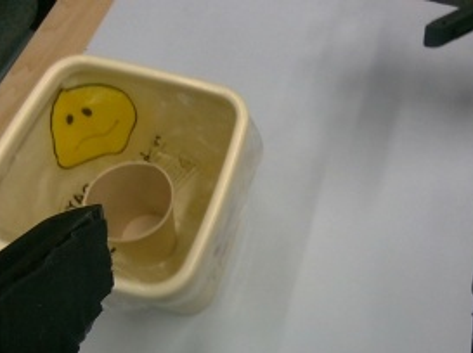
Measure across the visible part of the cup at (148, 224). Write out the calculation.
Actual span: about 9.0 cm
Edge pixels: (112, 168), (168, 255)
Apparent span = sqrt((168 - 112)^2 + (255 - 168)^2) = 103 px
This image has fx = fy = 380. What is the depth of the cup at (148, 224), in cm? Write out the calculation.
Depth = focal length * actual span / apparent span = 380 * 9.0 / 103 = 33.2 cm
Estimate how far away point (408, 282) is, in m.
0.363
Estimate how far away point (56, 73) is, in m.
0.276
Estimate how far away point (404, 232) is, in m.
0.383
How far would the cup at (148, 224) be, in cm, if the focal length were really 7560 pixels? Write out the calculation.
Depth = focal length * actual span / apparent span = 7560 * 9.0 / 103 = 660.6 cm
